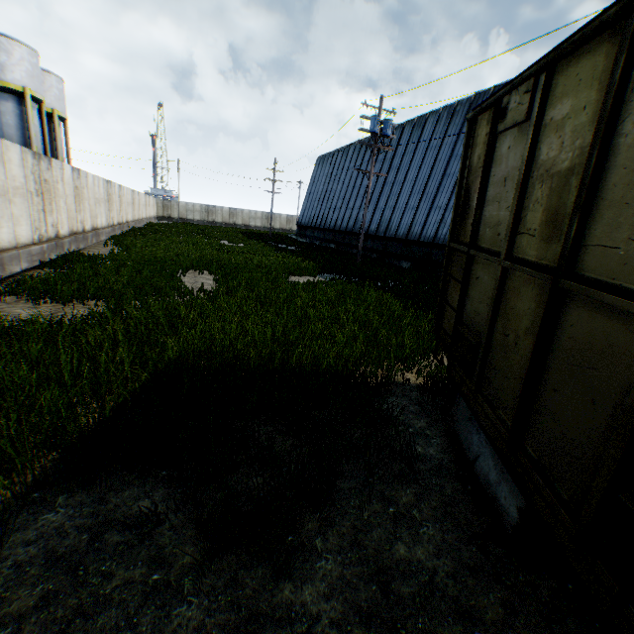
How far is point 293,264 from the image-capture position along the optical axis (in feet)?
58.7

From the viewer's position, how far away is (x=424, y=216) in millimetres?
22281

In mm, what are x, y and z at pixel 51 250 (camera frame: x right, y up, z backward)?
(-9820, 2469, -11703)

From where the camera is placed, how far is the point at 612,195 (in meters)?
1.92

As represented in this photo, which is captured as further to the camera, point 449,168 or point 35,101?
point 35,101

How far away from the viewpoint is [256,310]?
8133mm

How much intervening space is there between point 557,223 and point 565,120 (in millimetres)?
770

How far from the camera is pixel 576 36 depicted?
7.25 feet

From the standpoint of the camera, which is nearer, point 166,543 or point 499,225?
point 166,543

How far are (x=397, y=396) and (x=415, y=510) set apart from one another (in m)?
2.18

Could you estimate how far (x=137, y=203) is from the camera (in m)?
32.9

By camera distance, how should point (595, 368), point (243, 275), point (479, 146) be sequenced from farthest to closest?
point (243, 275)
point (479, 146)
point (595, 368)

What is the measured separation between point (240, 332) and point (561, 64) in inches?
201

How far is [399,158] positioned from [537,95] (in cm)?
2692

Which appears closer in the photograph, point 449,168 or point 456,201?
point 456,201

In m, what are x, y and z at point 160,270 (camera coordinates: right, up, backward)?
(-6.04, 1.78, -12.27)

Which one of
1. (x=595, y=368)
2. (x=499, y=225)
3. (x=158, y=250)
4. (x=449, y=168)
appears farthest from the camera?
(x=449, y=168)

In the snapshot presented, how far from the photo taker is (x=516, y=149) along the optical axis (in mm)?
3047

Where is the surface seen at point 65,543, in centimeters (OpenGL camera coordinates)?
(-189, -171, -239)

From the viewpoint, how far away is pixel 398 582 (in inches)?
93.8

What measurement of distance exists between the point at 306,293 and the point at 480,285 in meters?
6.79

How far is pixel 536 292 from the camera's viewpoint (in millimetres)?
2615

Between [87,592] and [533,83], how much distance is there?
5.20 meters
